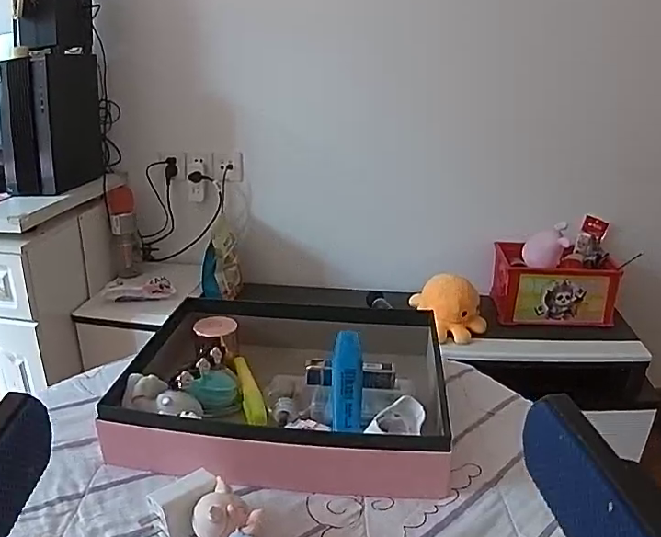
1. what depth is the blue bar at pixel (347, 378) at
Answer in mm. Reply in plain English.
The camera sees the blue bar at pixel (347, 378) at a depth of 480 millimetres.
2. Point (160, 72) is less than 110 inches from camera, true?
yes
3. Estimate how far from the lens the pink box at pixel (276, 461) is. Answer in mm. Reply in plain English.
The pink box at pixel (276, 461) sits 420 millimetres from the camera.
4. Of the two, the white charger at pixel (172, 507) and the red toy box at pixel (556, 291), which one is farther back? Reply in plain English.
As for the white charger at pixel (172, 507) and the red toy box at pixel (556, 291), the farther away is the red toy box.
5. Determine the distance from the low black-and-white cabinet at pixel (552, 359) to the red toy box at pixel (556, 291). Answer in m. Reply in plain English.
The low black-and-white cabinet at pixel (552, 359) and the red toy box at pixel (556, 291) sit about 0.213 metres from each other.
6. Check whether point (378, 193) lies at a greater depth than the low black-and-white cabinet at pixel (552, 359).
yes
